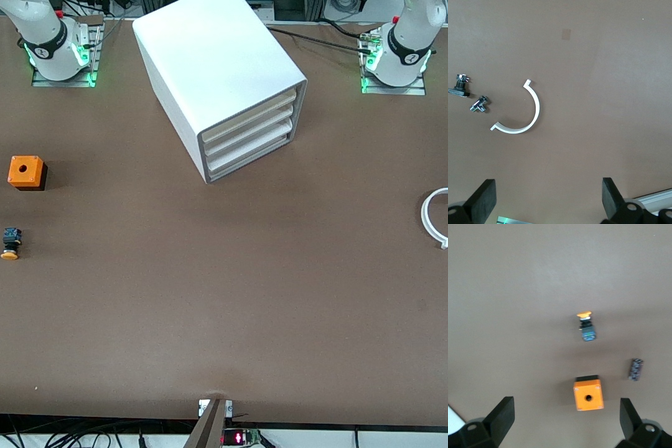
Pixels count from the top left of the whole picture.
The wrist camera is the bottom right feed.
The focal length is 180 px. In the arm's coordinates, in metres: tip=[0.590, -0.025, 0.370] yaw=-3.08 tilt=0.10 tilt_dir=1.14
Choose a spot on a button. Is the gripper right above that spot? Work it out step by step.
Button: at (587, 327)
Where the gripper would land: (581, 332)
Offset right in the picture ≈ 0.016 m
Offset up in the picture ≈ 0.015 m
Picture right, in the arm's axes = (cos(yaw), sin(yaw)) = (cos(-3.08), sin(-3.08)) = (-0.998, -0.062)
Picture up, in the arm's axes = (-sin(yaw), cos(yaw)) = (0.062, -0.998)
Move = offset right · picture right + offset up · picture up = 0.016 · (-0.998, -0.062) + 0.015 · (0.062, -0.998) = (-0.015, -0.016) m
Goal = tip + move = (0.590, -0.025) + (-0.015, -0.016) = (0.575, -0.041) m
Distance to move = √((-0.015)² + (-0.016)²) = 0.022 m
Lined up (within 0.02 m)? 0.022 ≥ 0.02, so no
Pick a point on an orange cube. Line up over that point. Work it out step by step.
Orange cube: at (589, 394)
Where the gripper would land: (581, 332)
Offset right in the picture ≈ 0.020 m
Offset up in the picture ≈ -0.181 m
Picture right, in the arm's axes = (cos(yaw), sin(yaw)) = (cos(-3.08), sin(-3.08)) = (-0.998, -0.062)
Picture up, in the arm's axes = (-sin(yaw), cos(yaw)) = (0.062, -0.998)
Move = offset right · picture right + offset up · picture up = 0.020 · (-0.998, -0.062) + (-0.181) · (0.062, -0.998) = (-0.031, 0.179) m
Goal = tip + move = (0.590, -0.025) + (-0.031, 0.179) = (0.559, 0.154) m
Distance to move = √((-0.031)² + 0.179²) = 0.182 m
Already lined up (within 0.02 m)? 0.182 ≥ 0.02, so no
